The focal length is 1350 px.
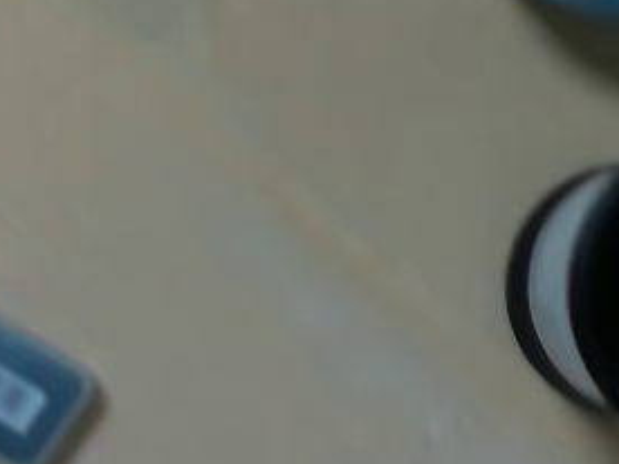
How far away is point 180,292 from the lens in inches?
16.52

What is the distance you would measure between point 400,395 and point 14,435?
0.116m

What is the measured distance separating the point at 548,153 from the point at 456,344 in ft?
0.222

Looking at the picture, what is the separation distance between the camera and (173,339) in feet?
1.377

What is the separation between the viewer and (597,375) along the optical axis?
352 millimetres

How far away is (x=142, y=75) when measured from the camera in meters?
0.419

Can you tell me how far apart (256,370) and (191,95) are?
88 mm

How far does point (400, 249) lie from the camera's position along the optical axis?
1.399ft

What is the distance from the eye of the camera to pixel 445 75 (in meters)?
0.428

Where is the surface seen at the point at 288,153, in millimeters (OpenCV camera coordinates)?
(-7, -25, 424)

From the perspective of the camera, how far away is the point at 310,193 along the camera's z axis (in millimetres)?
424

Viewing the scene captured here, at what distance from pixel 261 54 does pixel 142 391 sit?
0.360ft

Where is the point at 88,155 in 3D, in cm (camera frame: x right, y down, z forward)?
(-6.7, -2.3, 41.7)

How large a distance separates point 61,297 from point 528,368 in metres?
0.146

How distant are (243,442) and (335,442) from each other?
1.11 inches

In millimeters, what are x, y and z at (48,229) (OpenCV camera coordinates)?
(-79, -1, 415)

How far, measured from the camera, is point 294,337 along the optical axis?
423mm

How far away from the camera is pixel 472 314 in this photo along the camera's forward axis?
0.428 meters
